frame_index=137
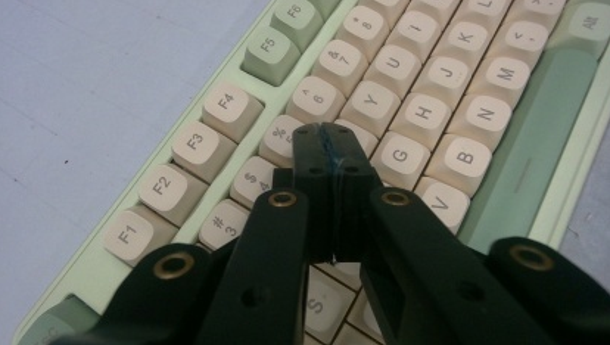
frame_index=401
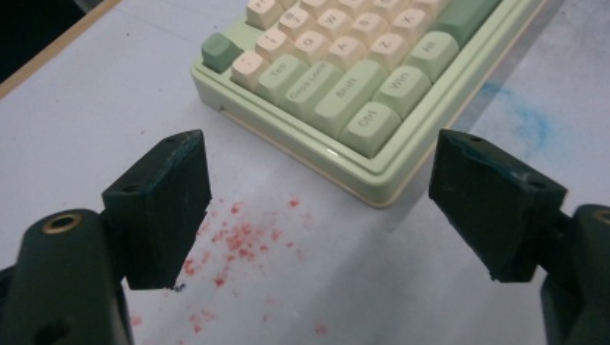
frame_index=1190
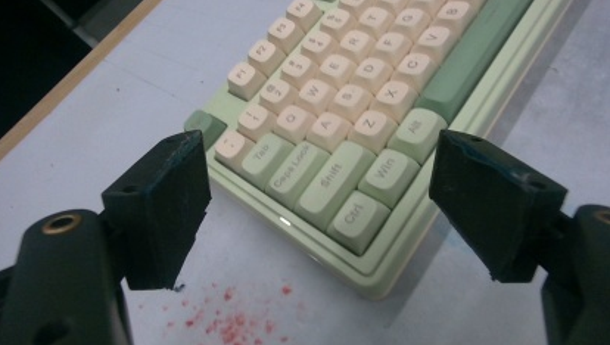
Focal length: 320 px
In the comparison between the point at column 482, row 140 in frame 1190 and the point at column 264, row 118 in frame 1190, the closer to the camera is the point at column 482, row 140 in frame 1190.
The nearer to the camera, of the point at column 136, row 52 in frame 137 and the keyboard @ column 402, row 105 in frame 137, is the keyboard @ column 402, row 105 in frame 137.
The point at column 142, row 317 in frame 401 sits 15.0 centimeters from the camera.
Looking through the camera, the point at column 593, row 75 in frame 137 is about 11.7 centimeters away.
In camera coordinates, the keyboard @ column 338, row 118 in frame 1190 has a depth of 15.3 centimeters.
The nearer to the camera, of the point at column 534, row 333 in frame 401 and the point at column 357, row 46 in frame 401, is the point at column 534, row 333 in frame 401.
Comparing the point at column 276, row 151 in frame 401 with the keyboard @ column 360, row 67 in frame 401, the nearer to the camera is the keyboard @ column 360, row 67 in frame 401.
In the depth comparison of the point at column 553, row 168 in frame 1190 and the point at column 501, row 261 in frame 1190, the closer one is the point at column 501, row 261 in frame 1190.
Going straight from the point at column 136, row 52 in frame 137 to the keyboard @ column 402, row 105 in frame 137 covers 15.8 centimeters.
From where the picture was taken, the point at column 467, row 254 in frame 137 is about 6.0 centimeters away.
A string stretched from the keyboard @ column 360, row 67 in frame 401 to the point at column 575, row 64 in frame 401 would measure 10.1 centimeters.
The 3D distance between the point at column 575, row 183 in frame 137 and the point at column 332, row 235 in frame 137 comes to 9.0 centimeters.
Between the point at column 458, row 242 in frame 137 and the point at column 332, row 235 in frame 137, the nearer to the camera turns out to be the point at column 458, row 242 in frame 137.
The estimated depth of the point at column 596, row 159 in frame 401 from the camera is 12.7 centimeters.
